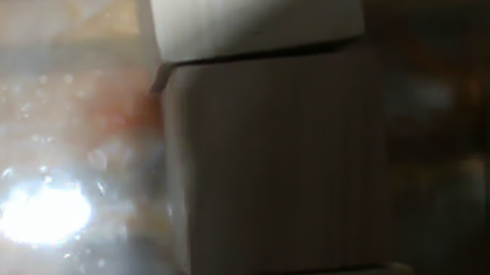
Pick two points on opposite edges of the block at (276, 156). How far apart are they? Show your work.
True size ≈ 5.9 cm
Edge pixels: (267, 60), (287, 273)
Size in pixels = √((287 − 267)² + (273 − 60)²) = 214 px
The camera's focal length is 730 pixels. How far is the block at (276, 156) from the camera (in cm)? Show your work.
Distance from the camera = focal length × true size ÷ size in pixels = 730 × 5.9 ÷ 214 = 20.1 cm
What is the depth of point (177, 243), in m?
0.247
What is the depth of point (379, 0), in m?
0.266
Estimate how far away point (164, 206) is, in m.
0.260
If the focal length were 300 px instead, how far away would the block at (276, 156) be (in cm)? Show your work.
Distance from the camera = focal length × true size ÷ size in pixels = 300 × 5.9 ÷ 214 = 8.3 cm
